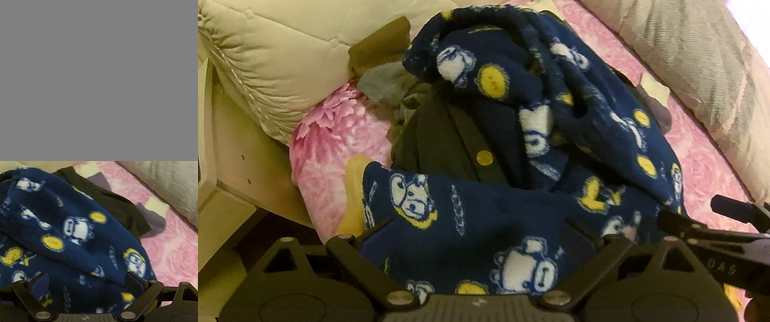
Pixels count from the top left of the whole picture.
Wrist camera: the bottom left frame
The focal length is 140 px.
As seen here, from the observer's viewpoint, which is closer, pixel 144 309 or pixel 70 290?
pixel 144 309

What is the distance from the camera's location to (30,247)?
170 mm

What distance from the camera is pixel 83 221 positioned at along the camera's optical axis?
240 mm

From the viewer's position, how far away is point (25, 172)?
0.227 m

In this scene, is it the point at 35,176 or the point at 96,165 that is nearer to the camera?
the point at 35,176

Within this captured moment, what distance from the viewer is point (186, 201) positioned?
409mm

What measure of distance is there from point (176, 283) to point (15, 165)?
0.631m

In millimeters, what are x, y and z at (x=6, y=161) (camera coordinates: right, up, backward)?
(-314, 283, -391)

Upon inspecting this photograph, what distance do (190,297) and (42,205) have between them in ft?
0.688

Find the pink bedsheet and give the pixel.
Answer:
[182,259]

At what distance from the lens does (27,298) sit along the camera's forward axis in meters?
0.071

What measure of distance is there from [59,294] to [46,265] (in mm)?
41

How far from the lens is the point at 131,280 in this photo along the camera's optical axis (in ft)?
0.377

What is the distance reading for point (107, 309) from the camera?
8.53 inches

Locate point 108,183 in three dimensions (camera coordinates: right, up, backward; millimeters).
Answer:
(36, 203, -498)

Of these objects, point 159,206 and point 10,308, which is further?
point 159,206

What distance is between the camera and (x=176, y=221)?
17.60 inches

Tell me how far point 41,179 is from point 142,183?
1.371ft
